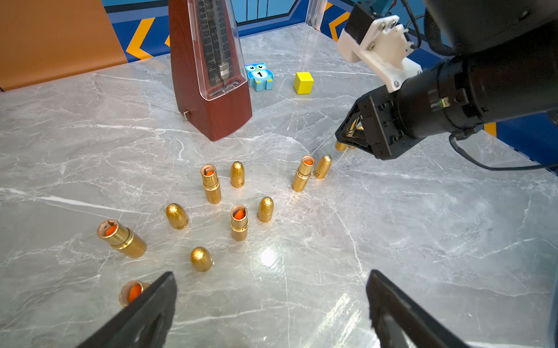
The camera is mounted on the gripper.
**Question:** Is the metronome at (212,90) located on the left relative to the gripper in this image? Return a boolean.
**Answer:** True

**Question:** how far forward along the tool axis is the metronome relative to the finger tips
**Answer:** 22.5 centimetres.

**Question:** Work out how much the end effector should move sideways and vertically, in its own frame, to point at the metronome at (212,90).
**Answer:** 8.3 centimetres left / 5.8 centimetres up.

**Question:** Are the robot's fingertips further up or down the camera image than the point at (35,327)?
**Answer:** Up.

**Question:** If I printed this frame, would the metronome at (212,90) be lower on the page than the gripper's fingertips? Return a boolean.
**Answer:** False.

